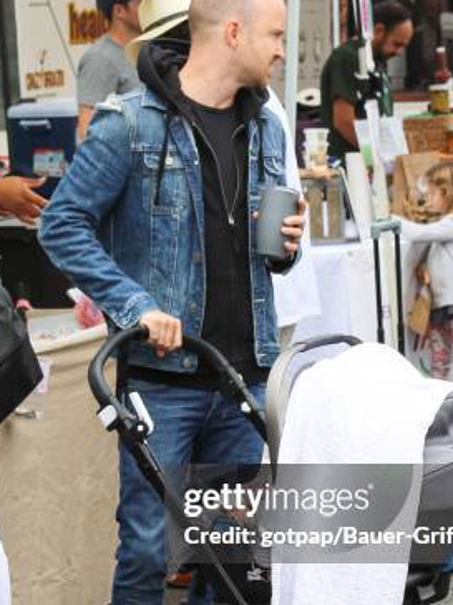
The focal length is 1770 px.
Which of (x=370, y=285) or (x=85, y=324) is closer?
(x=85, y=324)

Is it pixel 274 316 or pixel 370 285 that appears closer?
pixel 274 316

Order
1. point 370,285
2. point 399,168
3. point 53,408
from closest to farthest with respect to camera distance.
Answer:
point 53,408 < point 370,285 < point 399,168

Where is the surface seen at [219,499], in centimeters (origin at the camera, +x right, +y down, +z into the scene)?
(-1, 43, 384)

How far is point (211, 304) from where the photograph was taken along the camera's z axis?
13.4ft

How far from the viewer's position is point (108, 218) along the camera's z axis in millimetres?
4135

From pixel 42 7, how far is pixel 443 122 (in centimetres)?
440

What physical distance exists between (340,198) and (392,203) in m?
1.50

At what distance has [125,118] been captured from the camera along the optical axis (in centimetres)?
404

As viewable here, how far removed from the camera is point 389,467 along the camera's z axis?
354 cm

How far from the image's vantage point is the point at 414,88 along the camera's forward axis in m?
14.7

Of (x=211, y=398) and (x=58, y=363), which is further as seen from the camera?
(x=58, y=363)

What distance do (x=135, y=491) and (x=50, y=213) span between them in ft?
2.18

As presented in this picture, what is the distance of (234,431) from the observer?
4167 mm

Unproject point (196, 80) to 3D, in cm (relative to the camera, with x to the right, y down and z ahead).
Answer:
(-7, -51, 408)

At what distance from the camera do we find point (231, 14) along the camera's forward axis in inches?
157

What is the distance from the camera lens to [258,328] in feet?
13.6

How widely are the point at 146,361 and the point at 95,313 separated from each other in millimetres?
1575

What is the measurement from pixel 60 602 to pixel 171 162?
180cm

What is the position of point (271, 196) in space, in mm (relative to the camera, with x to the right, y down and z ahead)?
(101, -237, 3993)

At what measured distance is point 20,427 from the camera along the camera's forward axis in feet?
16.5

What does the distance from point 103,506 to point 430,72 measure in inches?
382

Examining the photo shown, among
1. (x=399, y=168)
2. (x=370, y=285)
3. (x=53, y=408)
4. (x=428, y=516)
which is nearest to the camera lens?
(x=428, y=516)
